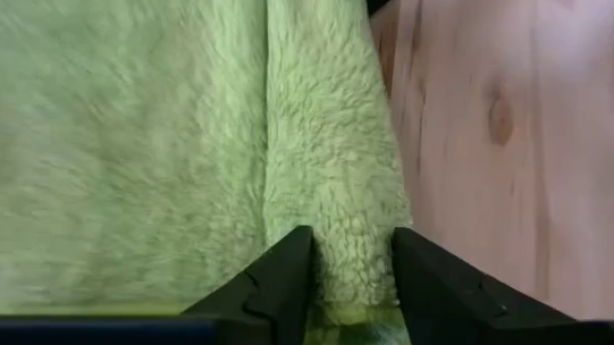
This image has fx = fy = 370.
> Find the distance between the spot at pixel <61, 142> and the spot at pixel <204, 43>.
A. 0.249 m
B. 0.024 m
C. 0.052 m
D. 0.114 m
C. 0.052 m
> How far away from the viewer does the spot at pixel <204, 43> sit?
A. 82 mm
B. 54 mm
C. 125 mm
C. 125 mm
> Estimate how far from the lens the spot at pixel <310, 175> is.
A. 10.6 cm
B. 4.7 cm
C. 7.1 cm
A. 10.6 cm
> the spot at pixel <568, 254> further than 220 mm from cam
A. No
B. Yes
A. No
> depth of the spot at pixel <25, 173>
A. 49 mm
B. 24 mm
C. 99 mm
C. 99 mm
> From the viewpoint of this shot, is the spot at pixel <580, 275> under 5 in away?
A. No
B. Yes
A. No
